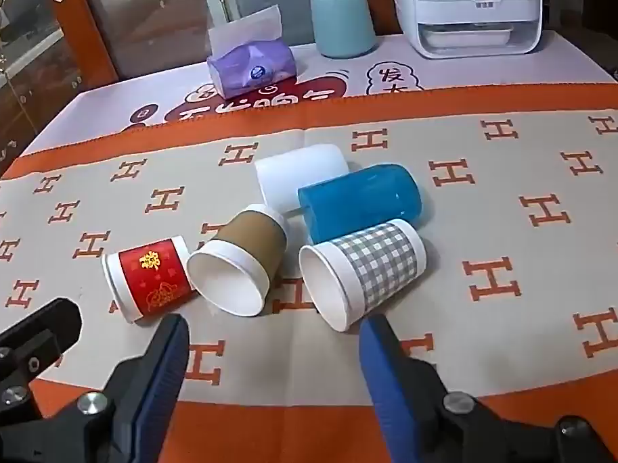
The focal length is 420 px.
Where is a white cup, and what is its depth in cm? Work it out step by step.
Position in the image: (281, 175)
Endpoints: (260, 189), (347, 166)
Size in the image = sqrt((347 - 260)^2 + (189 - 166)^2) = 90 px
Actual size ≈ 9.0 cm
Distance from the camera = focal length * actual size / size in the image = 420 * 9.0 / 90 = 42.0 cm
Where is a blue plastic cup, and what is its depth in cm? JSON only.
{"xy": [379, 193], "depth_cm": 35.9}
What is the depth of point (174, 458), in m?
0.27
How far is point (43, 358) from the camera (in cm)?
11.6
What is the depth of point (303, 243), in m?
0.41
